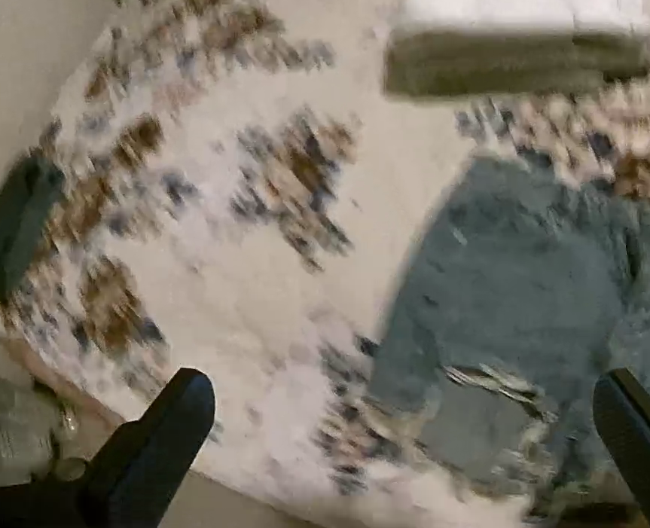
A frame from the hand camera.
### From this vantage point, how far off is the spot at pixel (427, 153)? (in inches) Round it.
The depth is 23 in.

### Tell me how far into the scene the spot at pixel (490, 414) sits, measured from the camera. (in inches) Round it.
Close to 18 in.

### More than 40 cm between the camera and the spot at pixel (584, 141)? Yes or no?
yes

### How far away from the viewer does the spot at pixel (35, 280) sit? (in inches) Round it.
35 in or so.

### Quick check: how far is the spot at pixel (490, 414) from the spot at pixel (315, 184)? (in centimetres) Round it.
39 cm or so.

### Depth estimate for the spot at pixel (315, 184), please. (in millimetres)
That's 648 mm.

